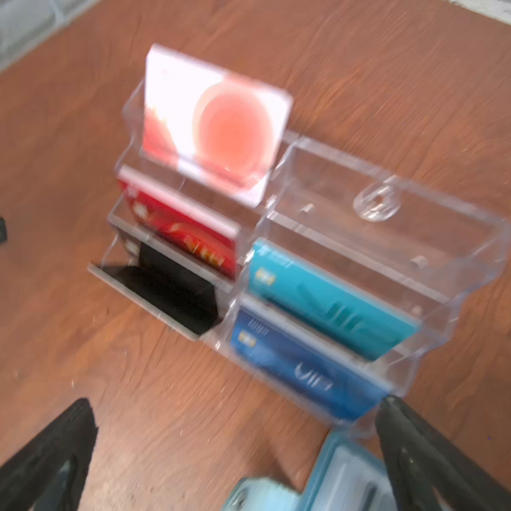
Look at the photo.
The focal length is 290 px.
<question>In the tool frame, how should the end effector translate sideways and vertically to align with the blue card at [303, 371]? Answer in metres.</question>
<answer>It's 0.041m to the right and 0.047m down in the gripper's frame.</answer>
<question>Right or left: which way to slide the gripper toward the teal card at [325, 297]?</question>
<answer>It's right for the teal card at [325, 297].</answer>
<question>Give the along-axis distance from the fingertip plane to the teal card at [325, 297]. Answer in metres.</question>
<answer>Something like 0.062m.</answer>
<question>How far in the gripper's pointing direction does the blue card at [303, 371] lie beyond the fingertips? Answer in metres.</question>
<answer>0.058m.</answer>
